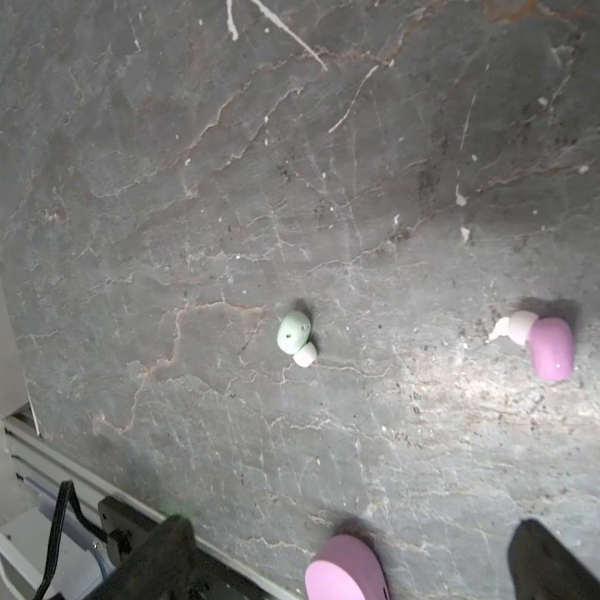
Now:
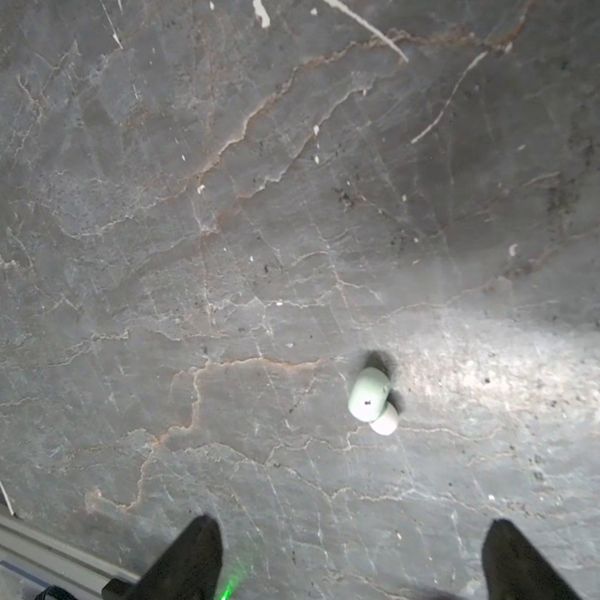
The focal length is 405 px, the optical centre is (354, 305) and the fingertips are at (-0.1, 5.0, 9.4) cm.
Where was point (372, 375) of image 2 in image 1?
[295, 315]
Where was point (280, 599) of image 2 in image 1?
[231, 518]
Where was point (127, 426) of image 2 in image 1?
[127, 358]
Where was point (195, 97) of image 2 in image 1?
[187, 90]
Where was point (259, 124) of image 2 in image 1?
[228, 113]
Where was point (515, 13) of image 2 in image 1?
[395, 38]
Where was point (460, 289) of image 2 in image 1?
[361, 250]
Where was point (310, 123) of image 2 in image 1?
[262, 113]
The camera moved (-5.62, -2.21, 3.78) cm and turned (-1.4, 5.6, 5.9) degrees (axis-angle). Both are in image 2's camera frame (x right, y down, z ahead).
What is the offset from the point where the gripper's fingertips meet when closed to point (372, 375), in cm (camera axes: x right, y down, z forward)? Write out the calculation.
Match in image 1: (295, 315)
Lens distortion: small
Without the rotation = (295, 315) rotated by (1.4, -5.6, -5.9) degrees = (255, 313)
Parallax in x = 255 − 372 = -117 px
Pixels from centre = 255 − 354 = -99 px
Depth = (focal length × move right − pixels from centre × move ahead) / parallax = (405 × (-5.62) − (-99) × 3.78) / (-117) = (-2276.1 − (-374.22)) / (-117) = -1901.88 / (-117) = 16.3 cm
Right of the camera ≈ 0.7 cm
Down from the camera ≈ 2.6 cm
Offset = (right, down, depth) − fingertips = (0.7, 2.6, 16.3) − (-0.1, 5.0, 9.4) = (0.8, -2.4, 6.9) cm
Between the fingers? no
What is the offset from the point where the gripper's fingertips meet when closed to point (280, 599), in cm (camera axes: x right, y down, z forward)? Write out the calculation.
Match in image 1: (231, 518)
Lens distortion: small
Without the rotation = (231, 518) rotated by (1.4, -5.6, -5.9) degrees = (211, 526)
Parallax in y = 526 − 599 = -73 px
Pixels from centre = 526 − 305 = 221 px
Depth = (focal length × move down − pixels from centre × move ahead) / parallax = (405 × (-2.21) − 221 × 3.78) / (-73) = (-895.05 − 835.38) / (-73) = -1730.43 / (-73) = 23.7 cm
Right of the camera ≈ -4.3 cm
Down from the camera ≈ 16.1 cm
Offset = (right, down, depth) − fingertips = (-4.3, 16.1, 23.7) − (-0.1, 5.0, 9.4) = (-4.2, 11.1, 14.3) cm
Between the fingers? no
